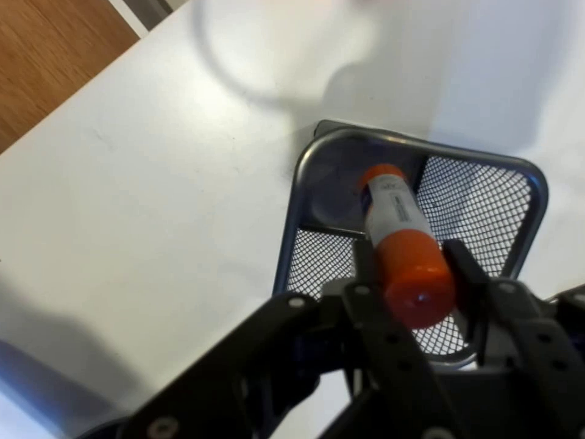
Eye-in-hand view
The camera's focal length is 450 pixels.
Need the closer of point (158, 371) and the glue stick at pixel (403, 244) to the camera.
The glue stick at pixel (403, 244)
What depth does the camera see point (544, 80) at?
10.0 in
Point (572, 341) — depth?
4.3 in
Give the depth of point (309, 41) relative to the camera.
9.6 in
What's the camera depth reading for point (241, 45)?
9.6 in
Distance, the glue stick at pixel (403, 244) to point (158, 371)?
9.5 in
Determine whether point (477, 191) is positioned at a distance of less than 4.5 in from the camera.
No
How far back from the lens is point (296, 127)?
10.3 in
